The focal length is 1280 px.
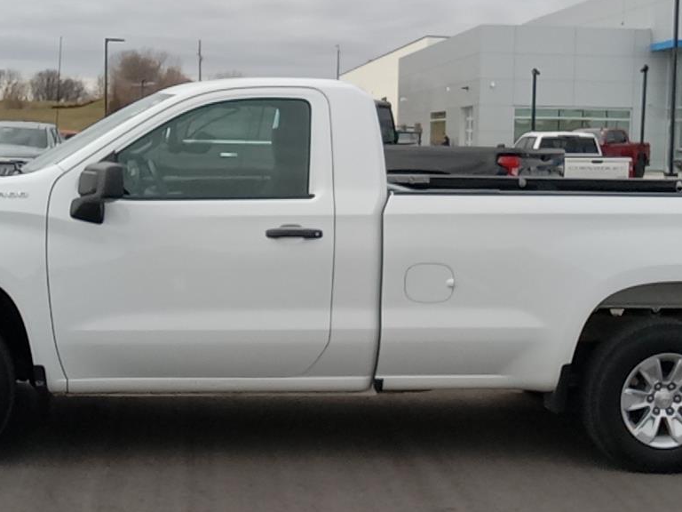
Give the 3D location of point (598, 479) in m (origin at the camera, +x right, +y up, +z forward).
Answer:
(1.34, -1.16, 6.67)

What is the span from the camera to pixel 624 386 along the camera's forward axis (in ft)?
21.9

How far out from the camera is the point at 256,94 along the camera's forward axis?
661cm

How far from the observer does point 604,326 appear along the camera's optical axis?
280 inches

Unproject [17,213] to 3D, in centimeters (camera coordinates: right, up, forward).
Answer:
(-160, 21, 632)

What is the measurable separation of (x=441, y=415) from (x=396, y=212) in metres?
2.04

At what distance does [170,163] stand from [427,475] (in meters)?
2.08

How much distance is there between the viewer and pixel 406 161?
54.4 feet

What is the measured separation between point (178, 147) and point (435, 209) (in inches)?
53.1

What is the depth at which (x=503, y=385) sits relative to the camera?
6701 mm

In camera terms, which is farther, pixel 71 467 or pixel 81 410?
pixel 81 410

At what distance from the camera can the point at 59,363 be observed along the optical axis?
6.42 meters

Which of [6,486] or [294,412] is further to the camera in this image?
[294,412]

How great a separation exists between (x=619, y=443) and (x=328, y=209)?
1943 mm

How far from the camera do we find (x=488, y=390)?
27.9ft

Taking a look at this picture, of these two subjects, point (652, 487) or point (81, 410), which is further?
point (81, 410)

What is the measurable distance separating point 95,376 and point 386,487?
5.15ft

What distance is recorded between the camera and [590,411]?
6.68m

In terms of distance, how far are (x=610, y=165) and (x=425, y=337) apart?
24699mm

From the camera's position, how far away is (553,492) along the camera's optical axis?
21.0 ft

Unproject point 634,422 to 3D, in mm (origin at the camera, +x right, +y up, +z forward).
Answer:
(1541, -875, 6741)
